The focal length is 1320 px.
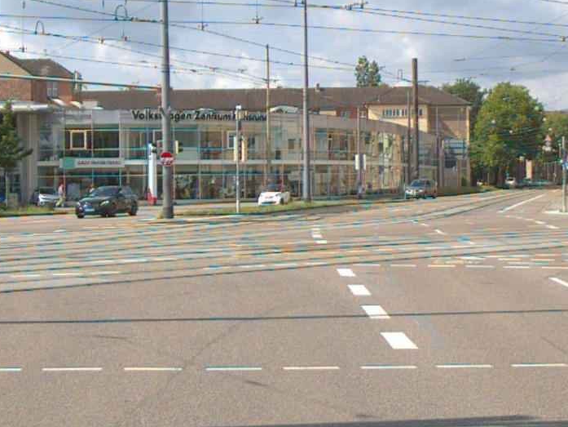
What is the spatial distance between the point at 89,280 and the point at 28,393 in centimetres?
1125

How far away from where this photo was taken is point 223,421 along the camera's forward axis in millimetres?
8836

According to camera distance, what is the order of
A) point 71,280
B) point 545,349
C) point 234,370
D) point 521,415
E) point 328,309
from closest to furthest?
point 521,415, point 234,370, point 545,349, point 328,309, point 71,280

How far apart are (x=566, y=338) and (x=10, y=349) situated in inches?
228

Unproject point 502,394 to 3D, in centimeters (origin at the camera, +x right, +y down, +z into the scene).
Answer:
(168, 133, 1013)

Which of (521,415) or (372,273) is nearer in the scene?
(521,415)

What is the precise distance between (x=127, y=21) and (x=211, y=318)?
18.1m

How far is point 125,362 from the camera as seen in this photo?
11955 mm

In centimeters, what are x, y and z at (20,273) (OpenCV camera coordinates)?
(-463, 100, 2327)

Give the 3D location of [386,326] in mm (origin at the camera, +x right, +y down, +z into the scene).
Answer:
(1185, 1239, 15233)

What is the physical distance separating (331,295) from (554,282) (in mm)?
4355

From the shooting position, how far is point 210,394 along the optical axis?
1017cm

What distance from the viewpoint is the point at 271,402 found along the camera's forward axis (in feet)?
32.0

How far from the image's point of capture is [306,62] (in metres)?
77.5

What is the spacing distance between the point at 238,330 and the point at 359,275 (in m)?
7.49

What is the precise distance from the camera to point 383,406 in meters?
9.60

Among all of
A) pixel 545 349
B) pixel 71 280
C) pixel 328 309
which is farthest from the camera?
pixel 71 280

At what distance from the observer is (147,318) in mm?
15741

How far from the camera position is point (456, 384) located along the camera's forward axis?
34.9 ft

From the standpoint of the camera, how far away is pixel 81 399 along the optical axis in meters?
9.79

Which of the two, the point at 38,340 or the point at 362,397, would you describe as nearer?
the point at 362,397

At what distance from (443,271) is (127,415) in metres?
14.2

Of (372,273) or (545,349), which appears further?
(372,273)
